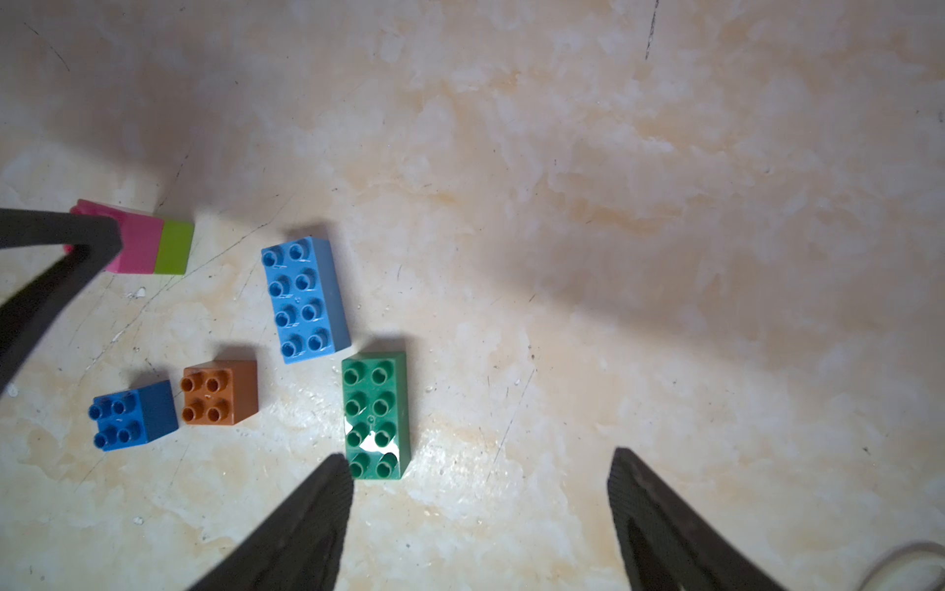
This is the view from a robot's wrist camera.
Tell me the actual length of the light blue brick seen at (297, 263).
Estimated 63 mm.
